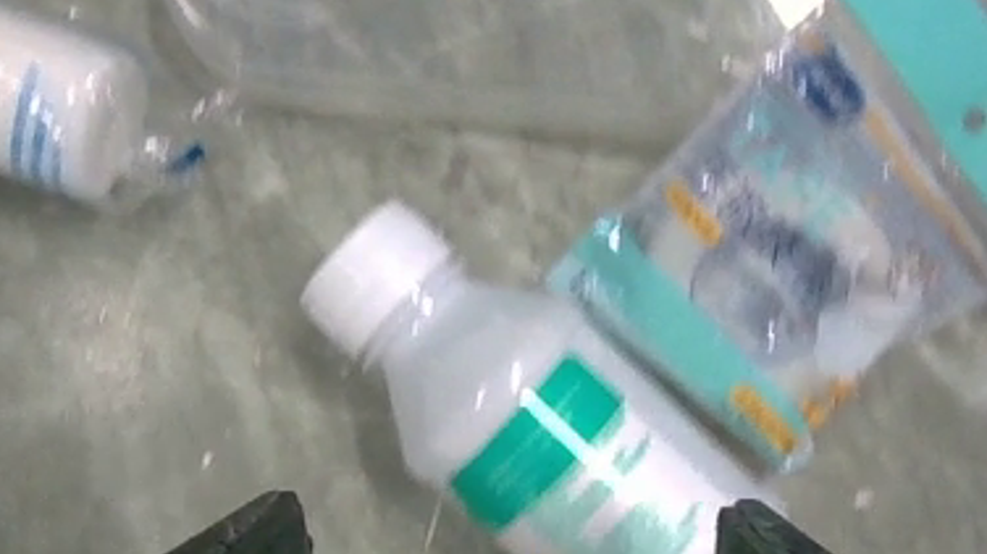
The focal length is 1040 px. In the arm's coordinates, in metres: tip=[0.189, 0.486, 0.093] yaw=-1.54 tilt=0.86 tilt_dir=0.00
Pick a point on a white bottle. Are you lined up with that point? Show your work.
White bottle: at (526, 421)
Spot straight below the gripper: (524, 478)
Gap right in the picture ≈ 0.000 m
Gap up in the picture ≈ 0.010 m
Picture right, in the arm's axes = (cos(yaw), sin(yaw)) = (cos(-1.54), sin(-1.54)) = (0.031, -1.000)
Picture up, in the arm's axes = (-sin(yaw), cos(yaw)) = (1.000, 0.031)
Move = gap right × picture right + gap up × picture up = 0.000 × (0.031, -1.000) + 0.010 × (1.000, 0.031) = (0.010, 0.000) m
New position = tip + move = (0.189, 0.486) + (0.010, 0.000) = (0.199, 0.486) m
Length of the move = √(0.010² + 0.000²) = 0.010 m
Lined up (within 0.02 m)? 0.010 < 0.02, so yes
